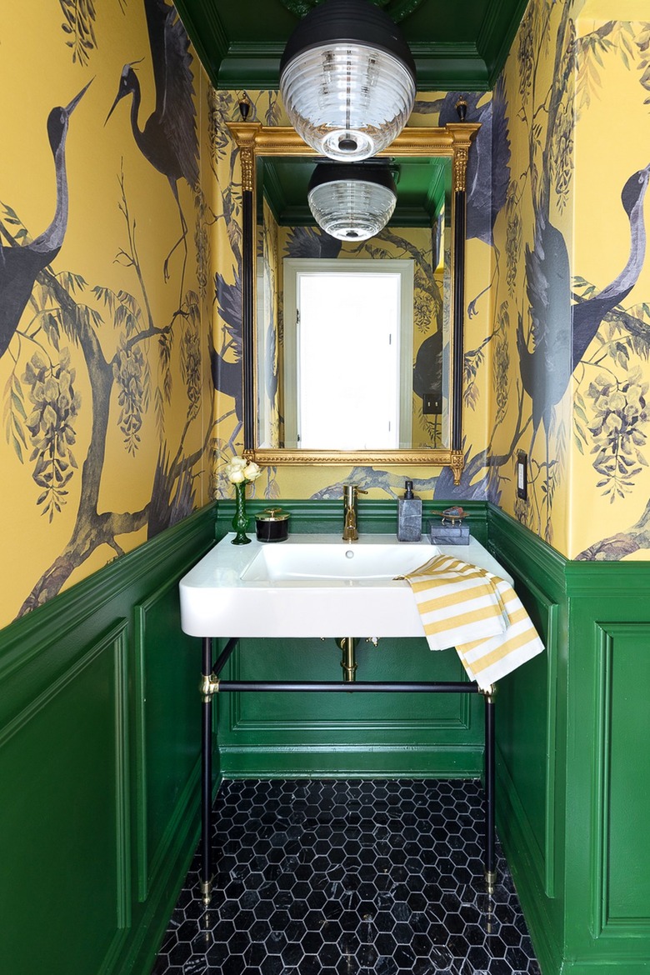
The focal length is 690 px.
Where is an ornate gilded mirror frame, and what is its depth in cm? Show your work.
Position in the image: (401, 145)
Edge pixels: (289, 127), (362, 461)
Apparent size = √((362 - 289)² + (461 - 127)²) = 342 px
True size ≈ 102.6 cm
Depth = focal length · true size / apparent size = 690 · 102.6 / 342 = 207.0 cm
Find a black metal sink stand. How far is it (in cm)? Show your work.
Position in the image: (328, 687)
Edge pixels: (202, 727), (492, 751)
Apparent size = √((492 - 202)² + (751 - 727)²) = 291 px
True size ≈ 72.6 cm
Depth = focal length · true size / apparent size = 690 · 72.6 / 291 = 172.1 cm
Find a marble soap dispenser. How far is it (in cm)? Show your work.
Position in the image: (409, 516)
Edge pixels: (409, 481), (409, 541)
Apparent size = 541 - 481 = 60 px
True size ≈ 17.7 cm
Depth = focal length · true size / apparent size = 690 · 17.7 / 60 = 203.6 cm
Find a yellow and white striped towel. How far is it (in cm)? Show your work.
Position in the image: (473, 617)
Edge pixels: (420, 567), (522, 663)
Apparent size = √((522 - 420)² + (663 - 567)²) = 140 px
True size ≈ 31.9 cm
Depth = focal length · true size / apparent size = 690 · 31.9 / 140 = 157.2 cm
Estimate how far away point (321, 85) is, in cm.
151.4
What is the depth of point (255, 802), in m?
2.087
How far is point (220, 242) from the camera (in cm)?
213.1
